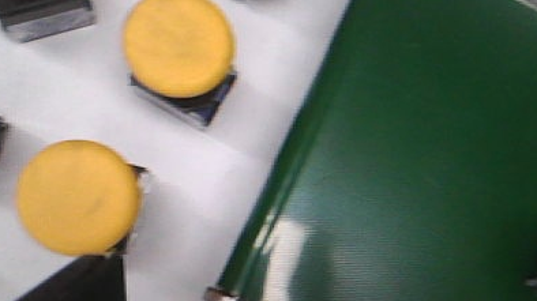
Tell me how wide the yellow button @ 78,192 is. 1.5 in
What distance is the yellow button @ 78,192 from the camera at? 8.7 in
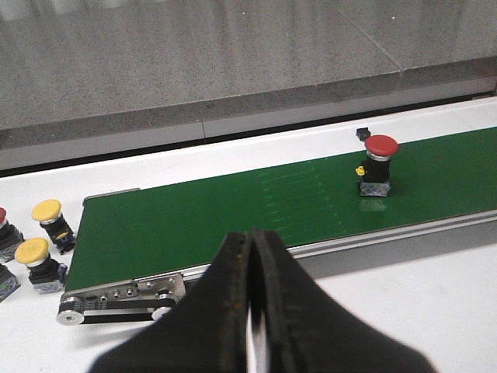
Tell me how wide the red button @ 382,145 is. 1.5 in
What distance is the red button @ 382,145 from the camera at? 18.0 in
